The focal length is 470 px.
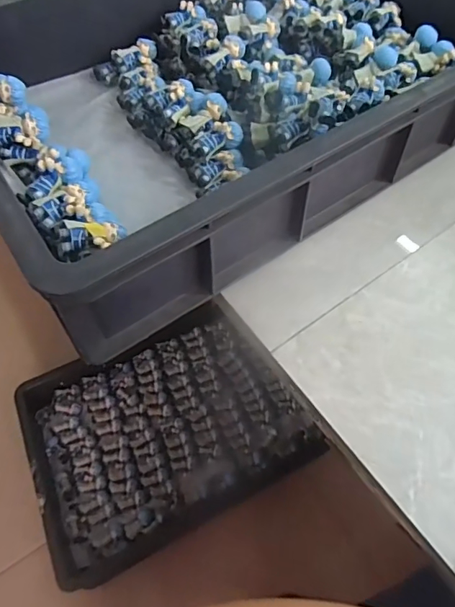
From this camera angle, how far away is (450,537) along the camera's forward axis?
0.340 metres

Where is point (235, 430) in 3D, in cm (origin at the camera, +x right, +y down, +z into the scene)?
(2.0, 27.1, 108.8)

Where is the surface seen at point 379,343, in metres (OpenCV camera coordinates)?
(0.132, 0.032, 0.414)

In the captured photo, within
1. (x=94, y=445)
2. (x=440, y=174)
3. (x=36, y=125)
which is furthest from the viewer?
(x=94, y=445)

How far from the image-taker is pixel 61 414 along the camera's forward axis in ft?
3.658

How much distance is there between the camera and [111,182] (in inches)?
19.75

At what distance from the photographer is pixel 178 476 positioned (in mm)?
1045

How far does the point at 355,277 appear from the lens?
0.448 m

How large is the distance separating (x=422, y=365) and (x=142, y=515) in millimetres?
783

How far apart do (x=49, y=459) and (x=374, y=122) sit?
969 mm

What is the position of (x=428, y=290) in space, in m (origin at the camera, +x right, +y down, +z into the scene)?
(0.190, -0.014, 0.443)

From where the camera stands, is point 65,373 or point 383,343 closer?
point 383,343

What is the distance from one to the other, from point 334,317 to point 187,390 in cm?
76.0

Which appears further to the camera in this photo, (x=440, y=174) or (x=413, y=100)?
(x=440, y=174)

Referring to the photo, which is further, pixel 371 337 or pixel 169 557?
pixel 169 557

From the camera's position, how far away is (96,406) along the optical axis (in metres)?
1.116

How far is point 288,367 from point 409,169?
28.2 cm

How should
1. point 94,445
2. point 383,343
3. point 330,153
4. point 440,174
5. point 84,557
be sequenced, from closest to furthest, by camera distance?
point 330,153
point 383,343
point 440,174
point 84,557
point 94,445

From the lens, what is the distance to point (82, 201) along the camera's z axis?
16.30 inches

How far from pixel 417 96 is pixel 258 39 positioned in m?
0.243

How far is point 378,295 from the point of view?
43.8 centimetres

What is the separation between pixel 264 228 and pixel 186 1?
368 millimetres

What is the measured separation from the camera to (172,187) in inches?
19.88
